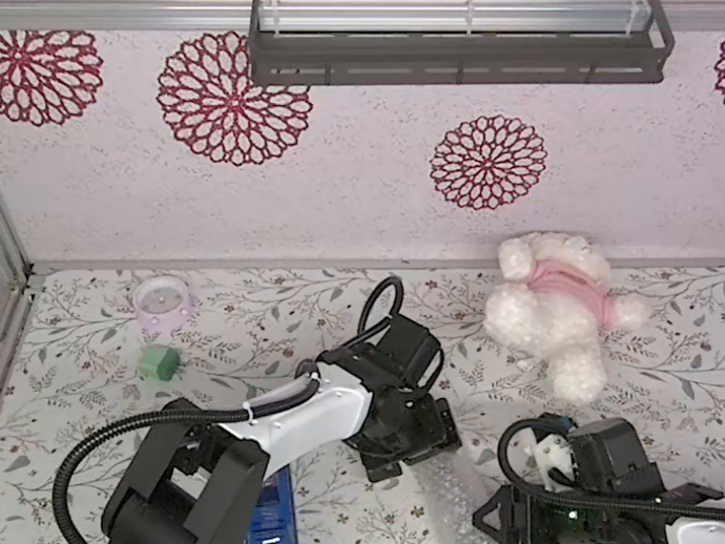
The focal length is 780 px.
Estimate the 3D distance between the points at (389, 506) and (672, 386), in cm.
44.5
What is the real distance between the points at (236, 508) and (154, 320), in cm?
62.3
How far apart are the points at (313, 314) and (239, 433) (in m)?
0.60
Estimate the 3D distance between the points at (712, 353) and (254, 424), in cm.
79.5
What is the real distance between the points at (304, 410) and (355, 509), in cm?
35.2
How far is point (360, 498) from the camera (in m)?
0.99
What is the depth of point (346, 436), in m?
0.73
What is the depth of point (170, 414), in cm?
58.9
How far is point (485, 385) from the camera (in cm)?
109.8
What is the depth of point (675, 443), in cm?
103.8
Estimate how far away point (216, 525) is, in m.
0.56
